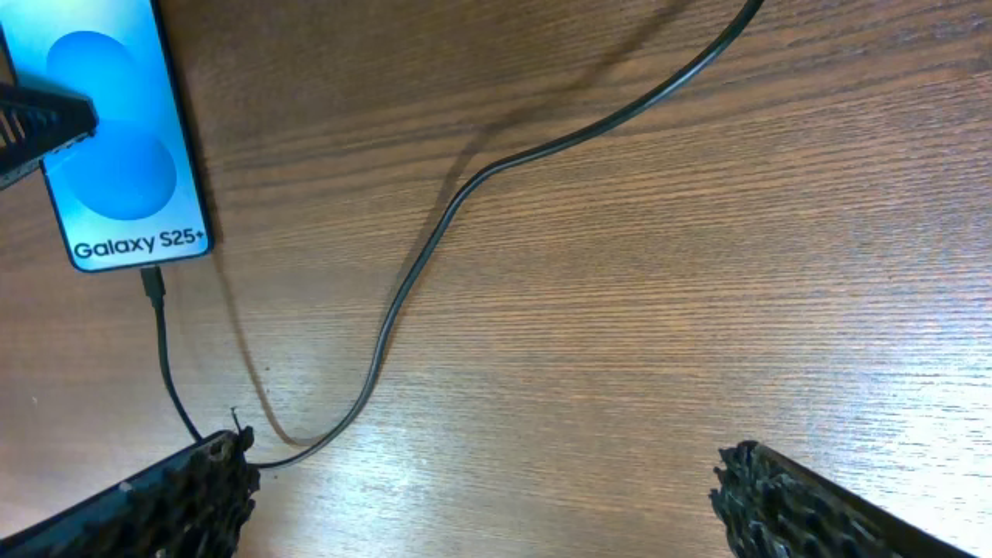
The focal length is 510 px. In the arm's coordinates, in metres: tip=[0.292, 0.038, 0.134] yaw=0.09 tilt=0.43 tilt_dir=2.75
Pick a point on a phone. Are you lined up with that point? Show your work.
Phone: at (87, 51)
Where the gripper would land: (614, 287)
Offset right in the image ≈ -0.283 m
Offset up in the image ≈ 0.111 m
Image right, in the arm's axes = (cos(yaw), sin(yaw)) = (cos(0.09), sin(0.09)) = (0.996, 0.090)
Image up, in the arm's axes = (-sin(yaw), cos(yaw)) = (-0.090, 0.996)
Move = offset right × image right + offset up × image up = -0.283 × (0.996, 0.090) + 0.111 × (-0.090, 0.996) = (-0.292, 0.085) m
Target = tip + move = (0.292, 0.038) + (-0.292, 0.085) = (0.000, 0.123) m
Distance to move = √((-0.292)² + 0.085²) = 0.304 m
Lined up (within 0.02 m)? 0.304 ≥ 0.02, so no
